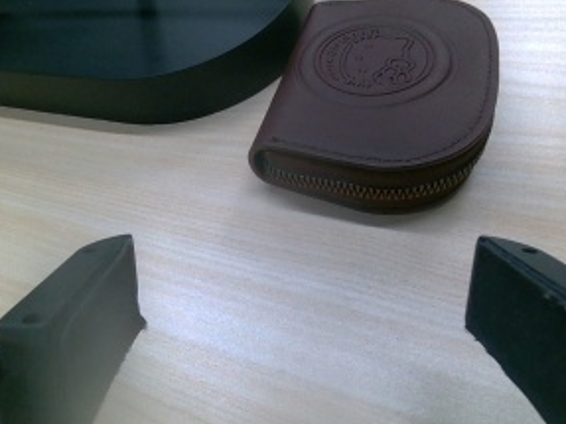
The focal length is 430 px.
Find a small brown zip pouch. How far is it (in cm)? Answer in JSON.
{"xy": [383, 97], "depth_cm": 16.3}
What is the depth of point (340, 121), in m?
0.160
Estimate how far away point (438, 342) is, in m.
0.138
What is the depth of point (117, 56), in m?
0.257
